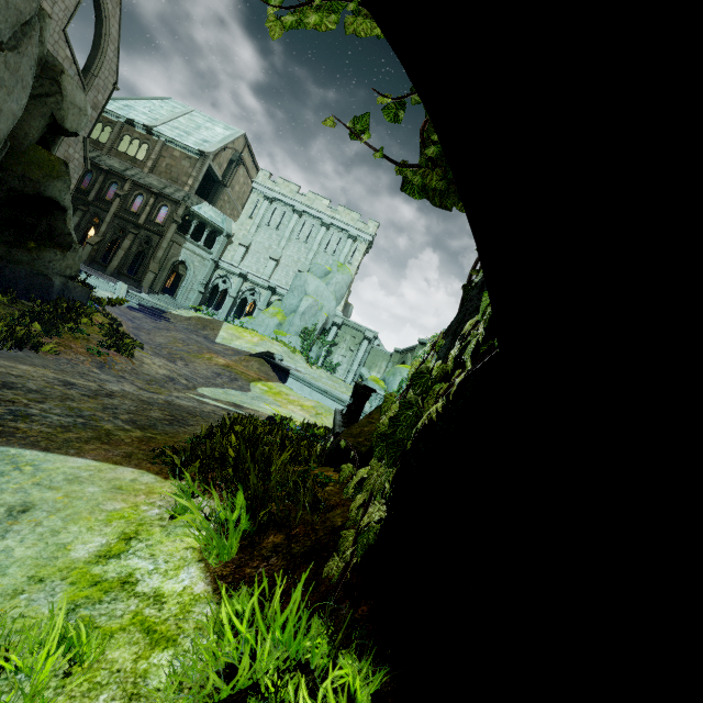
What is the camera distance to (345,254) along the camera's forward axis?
1459 inches

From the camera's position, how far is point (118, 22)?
2553 cm

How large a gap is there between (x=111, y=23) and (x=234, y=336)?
78.0 ft

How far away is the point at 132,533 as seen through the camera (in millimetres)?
2701

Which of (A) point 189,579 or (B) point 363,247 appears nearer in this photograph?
(A) point 189,579

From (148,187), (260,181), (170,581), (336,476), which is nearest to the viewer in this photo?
(170,581)

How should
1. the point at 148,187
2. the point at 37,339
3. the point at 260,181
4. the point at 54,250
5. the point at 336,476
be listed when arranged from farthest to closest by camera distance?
the point at 260,181, the point at 148,187, the point at 54,250, the point at 37,339, the point at 336,476

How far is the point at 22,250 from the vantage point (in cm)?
1021

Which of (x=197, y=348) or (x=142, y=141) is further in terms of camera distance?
(x=142, y=141)

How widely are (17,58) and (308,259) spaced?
29012mm

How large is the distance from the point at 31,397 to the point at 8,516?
3.47m

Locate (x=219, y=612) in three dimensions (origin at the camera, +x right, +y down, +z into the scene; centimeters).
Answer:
(-73, 144, 194)

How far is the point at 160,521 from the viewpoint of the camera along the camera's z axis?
2.89 meters

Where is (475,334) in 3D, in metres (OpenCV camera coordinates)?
(0.89, -0.12, 2.54)

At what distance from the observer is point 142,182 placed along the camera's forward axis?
32719 mm

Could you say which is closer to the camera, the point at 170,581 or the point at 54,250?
the point at 170,581

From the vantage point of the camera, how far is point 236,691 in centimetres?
174

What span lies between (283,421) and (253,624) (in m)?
7.80

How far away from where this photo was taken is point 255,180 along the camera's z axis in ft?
121

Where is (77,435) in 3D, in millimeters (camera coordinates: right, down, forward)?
(-3344, 1025, 4289)

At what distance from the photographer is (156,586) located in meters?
2.27

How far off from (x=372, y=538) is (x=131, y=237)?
124 ft

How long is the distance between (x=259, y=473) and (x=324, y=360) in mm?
32531
